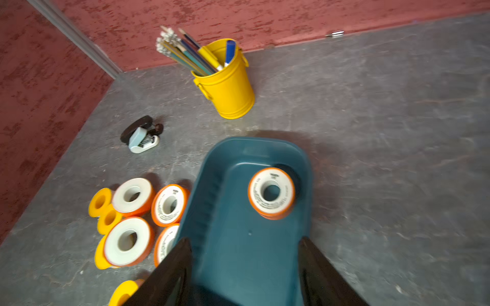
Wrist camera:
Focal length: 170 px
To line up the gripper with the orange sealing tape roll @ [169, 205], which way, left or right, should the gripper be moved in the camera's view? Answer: left
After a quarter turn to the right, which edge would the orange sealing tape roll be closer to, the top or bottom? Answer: top
